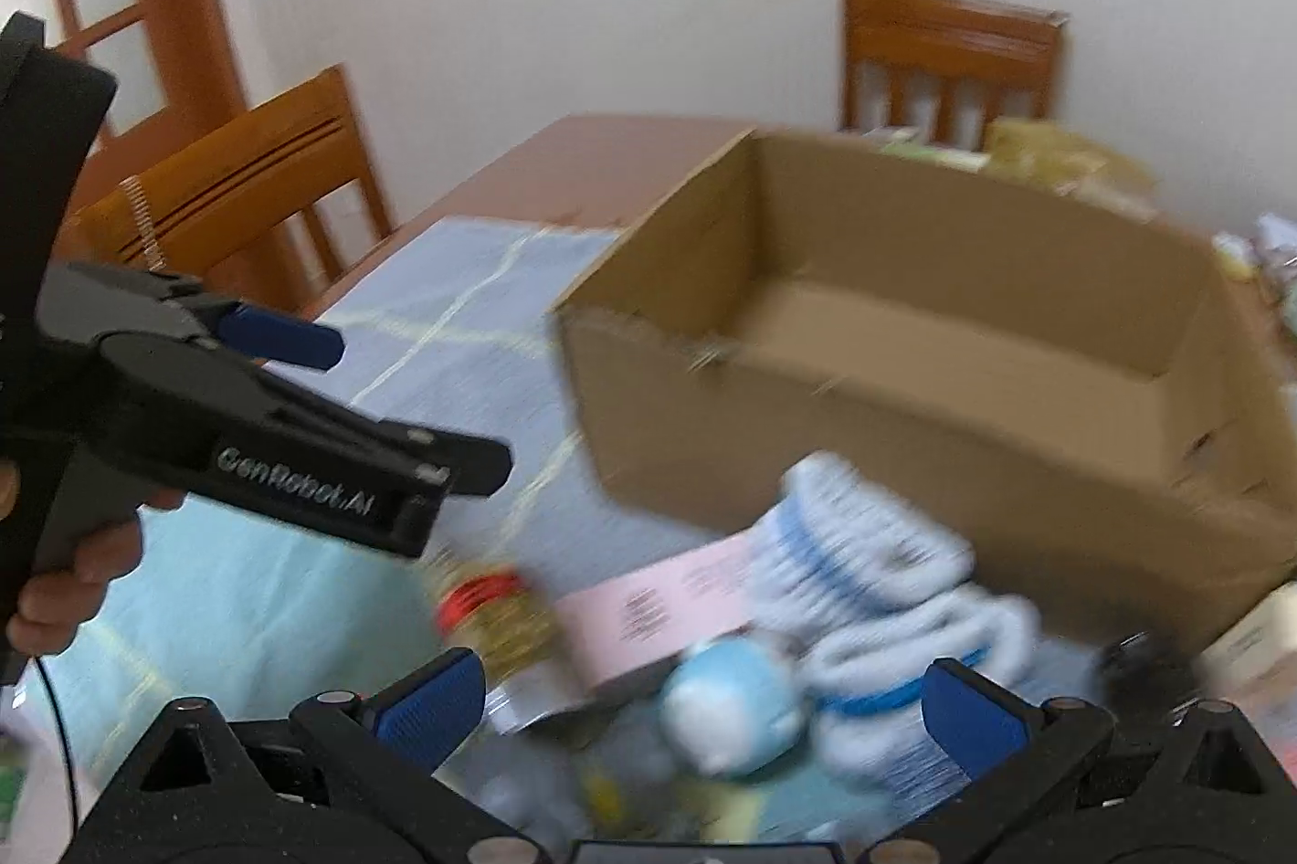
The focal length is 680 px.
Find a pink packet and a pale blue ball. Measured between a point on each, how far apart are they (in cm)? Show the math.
Pink packet: pixel (666, 606), depth ≈ 24.8 cm
Pale blue ball: pixel (730, 702), depth ≈ 20.8 cm
Offset in the image plane ≈ 3.3 cm
Depth offset = 24.8 - 20.8 = 4.0 cm
Total distance = √(offset in the image plane² + depth offset²) = √(3.3² + 4.0²) = 5.2 cm
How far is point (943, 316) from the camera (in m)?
0.40
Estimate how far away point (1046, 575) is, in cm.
22.6
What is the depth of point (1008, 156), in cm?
47.7
